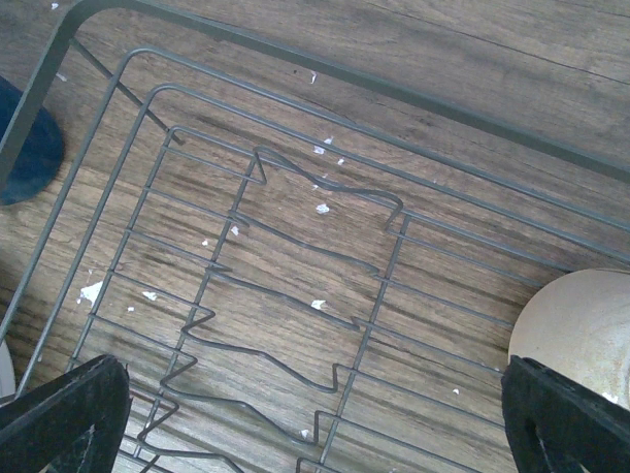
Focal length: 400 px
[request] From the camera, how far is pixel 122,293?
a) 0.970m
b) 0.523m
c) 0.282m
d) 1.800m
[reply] c
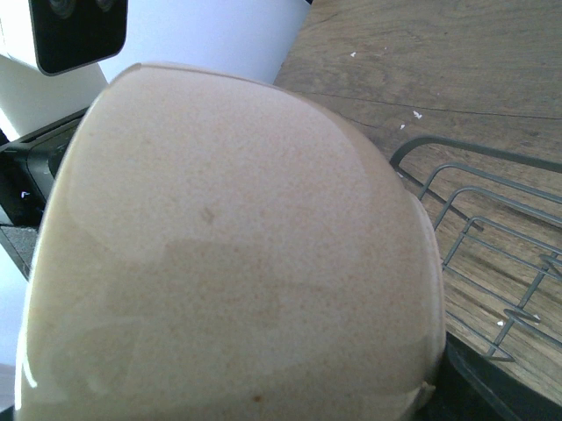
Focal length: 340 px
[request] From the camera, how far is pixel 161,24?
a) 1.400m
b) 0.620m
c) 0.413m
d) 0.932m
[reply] b
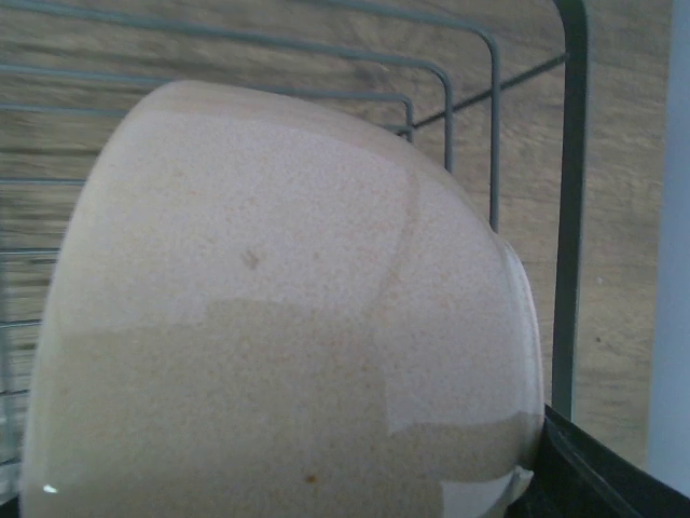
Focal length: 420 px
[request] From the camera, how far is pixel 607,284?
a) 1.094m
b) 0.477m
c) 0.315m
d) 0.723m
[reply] c
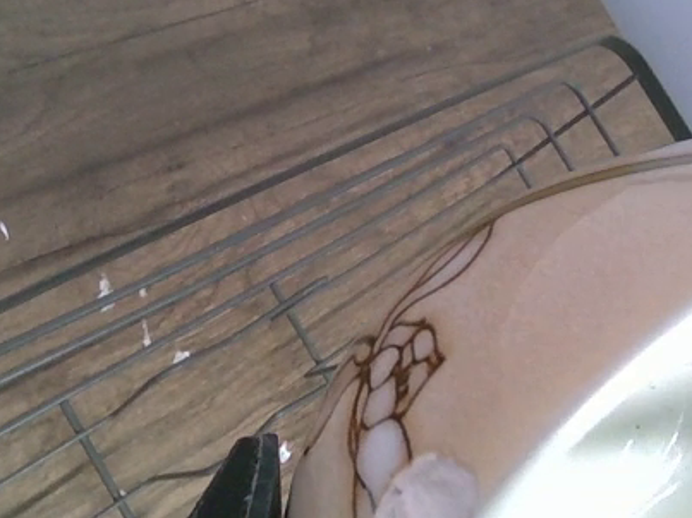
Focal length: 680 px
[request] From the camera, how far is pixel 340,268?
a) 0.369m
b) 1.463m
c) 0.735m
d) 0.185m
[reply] a
